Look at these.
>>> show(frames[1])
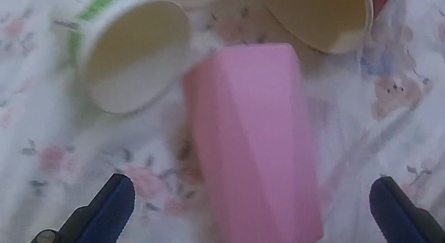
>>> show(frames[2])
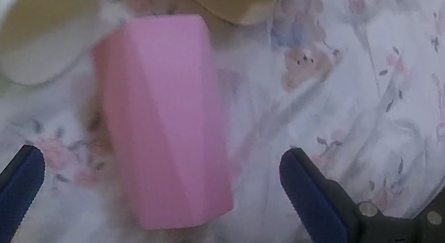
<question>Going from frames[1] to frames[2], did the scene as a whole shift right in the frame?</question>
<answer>no</answer>
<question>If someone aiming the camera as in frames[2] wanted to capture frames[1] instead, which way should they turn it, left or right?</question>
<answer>left</answer>
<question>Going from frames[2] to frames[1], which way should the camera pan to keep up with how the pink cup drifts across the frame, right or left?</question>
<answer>right</answer>
